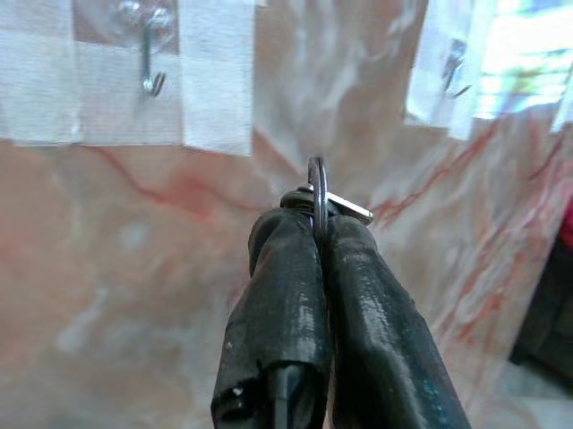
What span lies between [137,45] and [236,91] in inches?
1.63

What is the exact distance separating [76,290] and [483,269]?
38.7 centimetres

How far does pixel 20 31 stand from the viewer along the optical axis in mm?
105

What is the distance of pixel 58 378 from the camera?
0.471ft

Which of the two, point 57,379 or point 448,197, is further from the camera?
point 448,197

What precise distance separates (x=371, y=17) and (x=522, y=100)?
0.677ft

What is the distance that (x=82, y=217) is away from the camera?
130mm

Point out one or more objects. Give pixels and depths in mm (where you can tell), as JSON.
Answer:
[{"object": "hook", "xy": [149, 85], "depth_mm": 129}, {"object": "key ring", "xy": [318, 192]}]

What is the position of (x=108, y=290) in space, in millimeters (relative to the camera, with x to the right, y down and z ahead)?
(-70, 31, 144)

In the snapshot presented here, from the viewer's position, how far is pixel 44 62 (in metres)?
0.110

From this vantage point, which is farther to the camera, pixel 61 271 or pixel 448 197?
pixel 448 197

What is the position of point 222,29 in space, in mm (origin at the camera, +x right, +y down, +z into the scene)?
(-24, -70, 138)

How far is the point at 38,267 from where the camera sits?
127mm

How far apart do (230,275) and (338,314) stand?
0.124m

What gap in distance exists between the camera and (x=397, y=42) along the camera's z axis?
197 millimetres

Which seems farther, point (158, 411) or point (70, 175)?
point (158, 411)

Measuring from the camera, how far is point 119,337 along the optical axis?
15.4 cm

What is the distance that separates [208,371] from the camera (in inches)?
7.50
